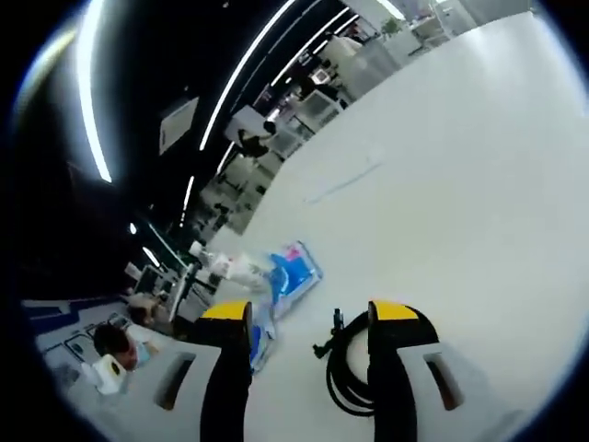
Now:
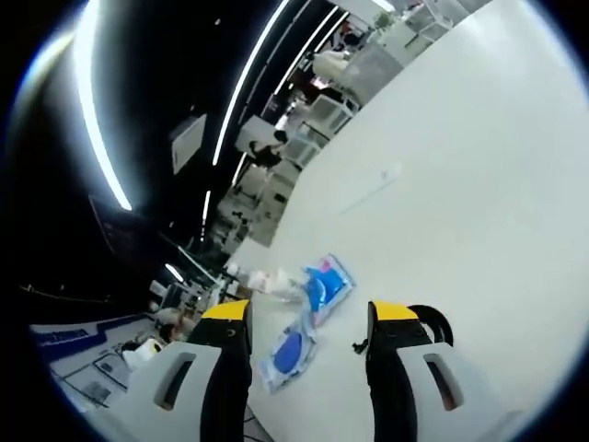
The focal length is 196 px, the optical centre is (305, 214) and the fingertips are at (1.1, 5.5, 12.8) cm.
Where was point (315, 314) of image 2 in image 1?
[275, 305]
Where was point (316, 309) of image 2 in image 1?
[276, 300]
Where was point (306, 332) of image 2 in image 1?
[264, 326]
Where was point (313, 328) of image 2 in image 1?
[272, 321]
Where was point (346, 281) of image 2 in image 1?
[312, 271]
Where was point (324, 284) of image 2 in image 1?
[288, 273]
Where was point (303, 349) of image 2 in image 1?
[260, 345]
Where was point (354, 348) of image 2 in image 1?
[315, 350]
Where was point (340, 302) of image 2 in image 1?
[303, 295]
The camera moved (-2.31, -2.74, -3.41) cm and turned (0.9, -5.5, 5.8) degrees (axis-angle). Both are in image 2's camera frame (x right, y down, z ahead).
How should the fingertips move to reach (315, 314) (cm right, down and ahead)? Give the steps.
In image 1: (275, 305)
Lens distortion: too large to triangulate
Estimated depth ≈ 34.2 cm
Right of the camera ≈ 1.8 cm
Down from the camera ≈ 19.2 cm
Offset = (right, down, depth) − fingertips = (1.8, 19.2, 34.2) − (1.1, 5.5, 12.8) = (0.7, 13.7, 21.4) cm
Would the fingertips close on that exact spot? no
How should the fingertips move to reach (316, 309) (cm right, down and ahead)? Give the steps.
In image 1: (276, 300)
Lens distortion: too large to triangulate
Estimated depth ≈ 34.8 cm
Right of the camera ≈ 2.0 cm
Down from the camera ≈ 18.5 cm
Offset = (right, down, depth) − fingertips = (2.0, 18.5, 34.8) − (1.1, 5.5, 12.8) = (0.9, 13.0, 22.0) cm
Would the fingertips close on that exact spot? no
